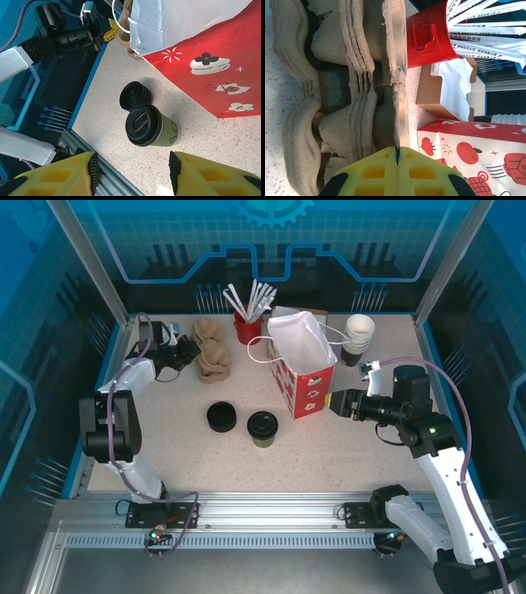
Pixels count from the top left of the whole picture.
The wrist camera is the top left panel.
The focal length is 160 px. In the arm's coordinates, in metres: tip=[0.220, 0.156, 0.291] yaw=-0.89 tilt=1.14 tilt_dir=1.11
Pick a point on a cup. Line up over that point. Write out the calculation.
Cup: pixel (148, 126)
Going straight down, the gripper lands at: (242, 177)
Offset right in the picture ≈ -0.103 m
Offset up in the picture ≈ 0.087 m
Picture right, in the arm's axes = (cos(yaw), sin(yaw)) = (cos(-0.89), sin(-0.89)) = (0.629, -0.777)
Picture up, in the arm's axes = (-sin(yaw), cos(yaw)) = (0.777, 0.629)
Move = offset right × picture right + offset up × picture up = -0.103 × (0.629, -0.777) + 0.087 × (0.777, 0.629) = (0.003, 0.135) m
Target = tip + move = (0.220, 0.156) + (0.003, 0.135) = (0.223, 0.291) m
Length of the move = √(0.003² + 0.135²) = 0.135 m
Lined up already (within 0.02 m)? 0.135 ≥ 0.02, so no
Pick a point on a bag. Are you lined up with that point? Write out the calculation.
Bag: pixel (204, 49)
Going straight down, the gripper lands at: (242, 177)
Offset right in the picture ≈ 0.045 m (as if seen from straight overhead; perspective puts the point's pixel left of the landing spot)
Offset up in the picture ≈ 0.096 m
Picture right, in the arm's axes = (cos(yaw), sin(yaw)) = (cos(-0.89), sin(-0.89)) = (0.629, -0.777)
Picture up, in the arm's axes = (-sin(yaw), cos(yaw)) = (0.777, 0.629)
Move = offset right × picture right + offset up × picture up = 0.045 × (0.629, -0.777) + 0.096 × (0.777, 0.629) = (0.103, 0.025) m
Target = tip + move = (0.220, 0.156) + (0.103, 0.025) = (0.323, 0.181) m
Length of the move = √(0.103² + 0.025²) = 0.106 m
Lined up (within 0.02 m)? 0.106 ≥ 0.02, so no
